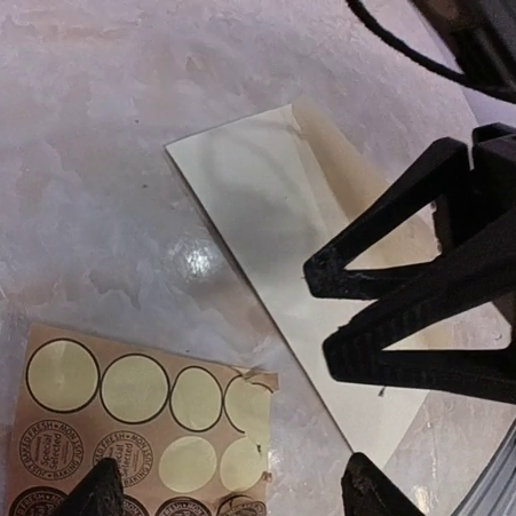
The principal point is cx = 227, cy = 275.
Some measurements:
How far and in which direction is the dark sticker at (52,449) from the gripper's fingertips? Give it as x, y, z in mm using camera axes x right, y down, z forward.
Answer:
(-65, 13, 35)
